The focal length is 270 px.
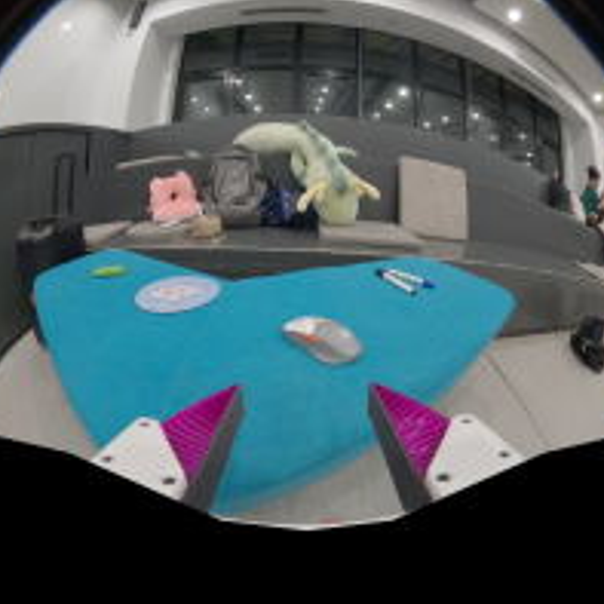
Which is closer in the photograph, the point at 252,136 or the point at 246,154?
the point at 246,154

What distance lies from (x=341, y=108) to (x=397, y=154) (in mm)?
1164

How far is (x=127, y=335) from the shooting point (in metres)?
0.39

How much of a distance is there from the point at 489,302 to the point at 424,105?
9.948ft

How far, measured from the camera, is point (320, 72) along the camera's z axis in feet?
7.07

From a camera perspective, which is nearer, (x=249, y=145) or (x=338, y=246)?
(x=338, y=246)

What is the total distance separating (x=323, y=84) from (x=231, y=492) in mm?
3302

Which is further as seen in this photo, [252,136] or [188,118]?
[188,118]

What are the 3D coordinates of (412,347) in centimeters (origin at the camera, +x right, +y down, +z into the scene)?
(18.1, 7.7, 41.2)

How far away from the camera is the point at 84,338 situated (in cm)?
35.8

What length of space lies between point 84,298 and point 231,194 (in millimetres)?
940

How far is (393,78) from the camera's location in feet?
7.05

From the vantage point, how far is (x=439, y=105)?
7.443 ft

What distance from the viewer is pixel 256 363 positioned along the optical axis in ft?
1.19

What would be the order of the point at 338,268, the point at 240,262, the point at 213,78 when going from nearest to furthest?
1. the point at 338,268
2. the point at 240,262
3. the point at 213,78

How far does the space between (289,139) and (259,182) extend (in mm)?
298

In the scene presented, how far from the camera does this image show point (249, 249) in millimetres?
954

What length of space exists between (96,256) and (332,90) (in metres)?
2.85

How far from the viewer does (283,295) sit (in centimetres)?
57.4

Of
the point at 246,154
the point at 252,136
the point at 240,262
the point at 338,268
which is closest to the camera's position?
the point at 338,268

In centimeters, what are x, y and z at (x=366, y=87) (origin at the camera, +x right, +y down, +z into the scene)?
(72.0, -240.6, 222.9)

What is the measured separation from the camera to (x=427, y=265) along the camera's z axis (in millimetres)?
849

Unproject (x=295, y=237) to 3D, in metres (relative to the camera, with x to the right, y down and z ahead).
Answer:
(-0.027, -0.278, 1.138)
